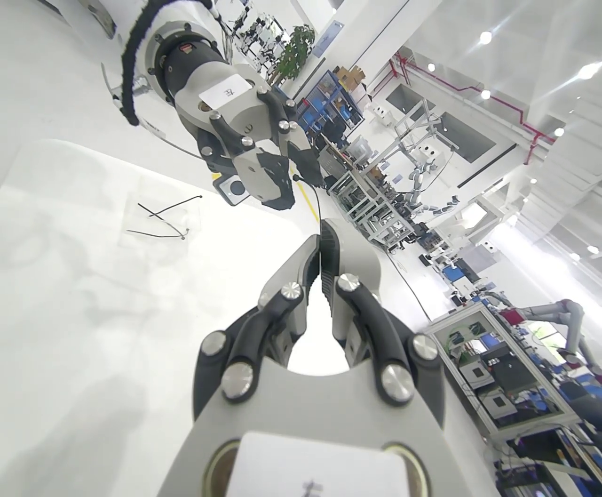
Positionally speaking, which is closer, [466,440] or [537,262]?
[466,440]

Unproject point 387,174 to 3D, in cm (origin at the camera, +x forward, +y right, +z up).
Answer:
(502.7, 165.3, 138.5)

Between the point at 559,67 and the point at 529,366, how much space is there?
5.447m

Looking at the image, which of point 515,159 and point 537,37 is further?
point 515,159

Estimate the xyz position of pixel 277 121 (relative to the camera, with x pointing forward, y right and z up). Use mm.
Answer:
(179, -36, 95)

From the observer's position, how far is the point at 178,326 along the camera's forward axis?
288 millimetres

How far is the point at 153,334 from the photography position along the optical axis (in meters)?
0.263

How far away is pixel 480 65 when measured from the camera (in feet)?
17.161

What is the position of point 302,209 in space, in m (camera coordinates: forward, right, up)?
(2.864, -0.223, 0.316)

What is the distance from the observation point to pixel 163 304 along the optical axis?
29.1cm

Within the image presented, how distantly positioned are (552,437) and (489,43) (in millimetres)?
7085

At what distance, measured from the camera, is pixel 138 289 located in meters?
0.281

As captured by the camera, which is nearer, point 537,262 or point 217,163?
point 217,163

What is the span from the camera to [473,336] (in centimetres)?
269.8

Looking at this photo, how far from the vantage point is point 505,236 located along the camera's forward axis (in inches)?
252.19

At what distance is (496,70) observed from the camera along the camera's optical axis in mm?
5036

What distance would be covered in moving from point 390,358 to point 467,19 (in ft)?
25.060

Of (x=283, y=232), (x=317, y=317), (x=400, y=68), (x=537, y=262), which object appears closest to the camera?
(x=317, y=317)

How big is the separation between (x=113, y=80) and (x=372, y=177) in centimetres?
424.6

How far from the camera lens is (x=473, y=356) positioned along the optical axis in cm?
263.1

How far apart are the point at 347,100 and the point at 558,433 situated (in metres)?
6.487

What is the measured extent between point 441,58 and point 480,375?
24.811 ft

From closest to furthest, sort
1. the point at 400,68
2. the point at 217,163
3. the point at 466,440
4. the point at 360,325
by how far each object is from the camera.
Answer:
the point at 360,325
the point at 217,163
the point at 466,440
the point at 400,68
